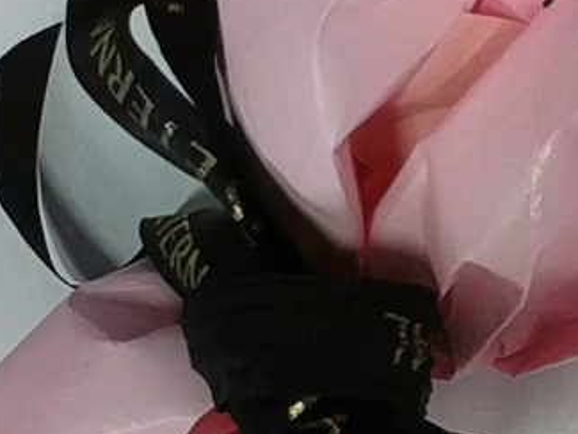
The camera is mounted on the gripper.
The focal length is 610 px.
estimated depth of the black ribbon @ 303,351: 10.4 centimeters
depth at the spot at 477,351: 11.2 centimeters
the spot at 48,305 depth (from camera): 23.1 centimeters
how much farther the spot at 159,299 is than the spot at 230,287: 2.2 centimeters
